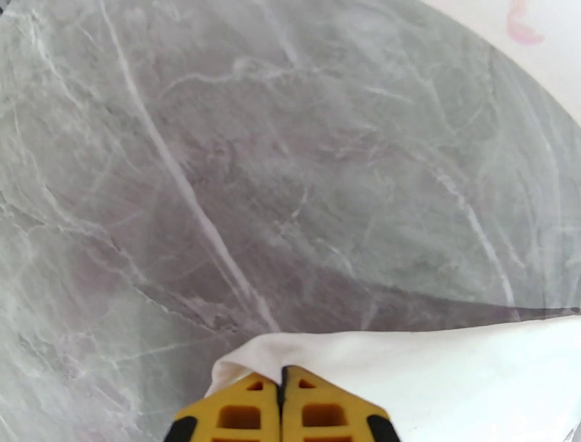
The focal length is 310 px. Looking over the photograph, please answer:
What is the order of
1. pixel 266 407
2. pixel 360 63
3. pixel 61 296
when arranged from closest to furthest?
pixel 266 407 < pixel 61 296 < pixel 360 63

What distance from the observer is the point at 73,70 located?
105 mm

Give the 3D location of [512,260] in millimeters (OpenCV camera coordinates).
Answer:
(145, 20, 148)

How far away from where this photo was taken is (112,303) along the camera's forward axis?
0.112 metres

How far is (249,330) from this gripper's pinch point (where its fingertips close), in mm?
36

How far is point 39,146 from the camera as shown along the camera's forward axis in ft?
0.340

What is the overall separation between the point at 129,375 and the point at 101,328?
0.99 inches

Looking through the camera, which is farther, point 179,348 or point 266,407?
point 179,348

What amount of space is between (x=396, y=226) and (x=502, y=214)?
82 millimetres

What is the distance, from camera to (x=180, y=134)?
116mm

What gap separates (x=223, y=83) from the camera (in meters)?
0.118

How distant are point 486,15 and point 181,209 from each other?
23.1 cm

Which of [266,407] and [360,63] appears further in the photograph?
[360,63]

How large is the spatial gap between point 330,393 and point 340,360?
5.9 centimetres

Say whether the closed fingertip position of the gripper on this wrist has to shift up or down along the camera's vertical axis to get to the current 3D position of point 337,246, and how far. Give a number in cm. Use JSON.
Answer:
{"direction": "up", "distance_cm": 4.1}

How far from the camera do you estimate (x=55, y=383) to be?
0.105 meters

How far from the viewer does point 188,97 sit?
116mm

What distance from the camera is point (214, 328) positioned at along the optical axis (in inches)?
4.70

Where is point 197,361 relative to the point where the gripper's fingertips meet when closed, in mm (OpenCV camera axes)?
(-38, 9, 28)

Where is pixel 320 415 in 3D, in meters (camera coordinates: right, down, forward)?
(0.010, 0.050, 0.069)

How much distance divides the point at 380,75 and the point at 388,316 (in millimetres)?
116

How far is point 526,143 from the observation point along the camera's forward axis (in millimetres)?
151

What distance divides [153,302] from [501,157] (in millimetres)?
204

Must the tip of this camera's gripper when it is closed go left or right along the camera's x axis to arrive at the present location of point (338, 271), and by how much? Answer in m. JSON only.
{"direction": "right", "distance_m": 0.021}

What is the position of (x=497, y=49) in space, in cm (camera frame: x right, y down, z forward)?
(16.2, -13.3, 14.9)

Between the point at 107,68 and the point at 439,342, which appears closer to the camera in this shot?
the point at 107,68

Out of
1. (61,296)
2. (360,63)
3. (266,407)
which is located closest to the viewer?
(266,407)
